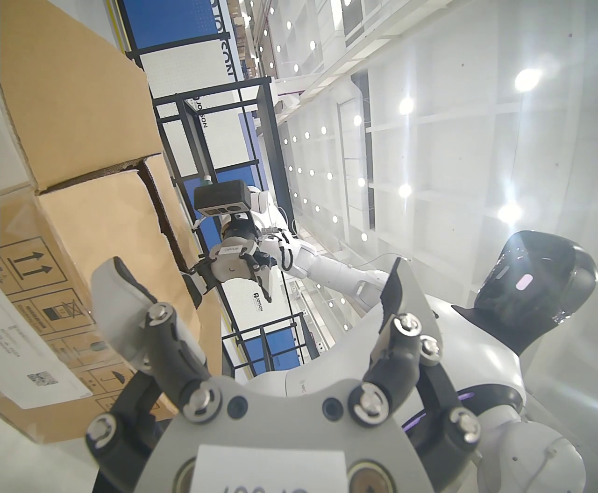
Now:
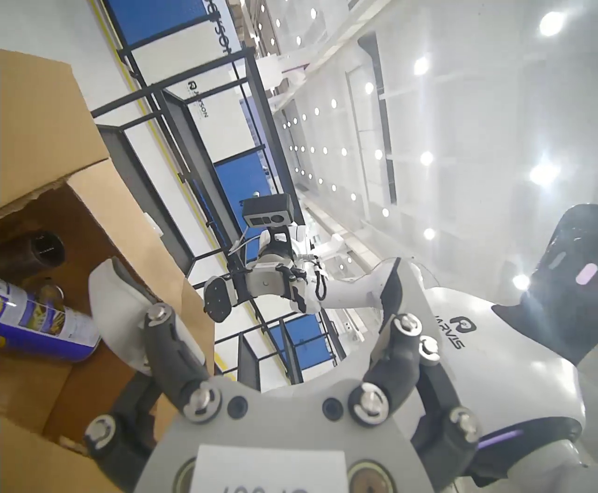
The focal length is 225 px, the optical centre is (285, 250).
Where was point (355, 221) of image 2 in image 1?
[335, 243]
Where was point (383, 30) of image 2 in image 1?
[375, 70]
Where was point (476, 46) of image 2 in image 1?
[456, 94]
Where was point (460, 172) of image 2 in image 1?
[434, 205]
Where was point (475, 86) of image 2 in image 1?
[452, 130]
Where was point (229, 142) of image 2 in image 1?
[226, 153]
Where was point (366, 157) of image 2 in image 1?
[350, 183]
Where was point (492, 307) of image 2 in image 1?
[454, 307]
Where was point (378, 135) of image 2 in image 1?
[362, 163]
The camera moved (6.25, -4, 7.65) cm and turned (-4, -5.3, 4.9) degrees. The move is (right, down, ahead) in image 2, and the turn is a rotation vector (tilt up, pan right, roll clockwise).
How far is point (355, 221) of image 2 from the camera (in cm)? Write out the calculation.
Match in image 1: (335, 243)
Lens distortion: small
Corrected for the turn = (335, 243) rotated by (4, 5.3, -4.9) degrees = (356, 222)
Parallax in x = 356 − 355 = 1 px, too small to triangulate
Estimated depth ≈ 716.4 cm
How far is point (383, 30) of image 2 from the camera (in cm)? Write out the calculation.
Match in image 1: (375, 70)
Lens distortion: too large to triangulate
Estimated depth ≈ 421.3 cm
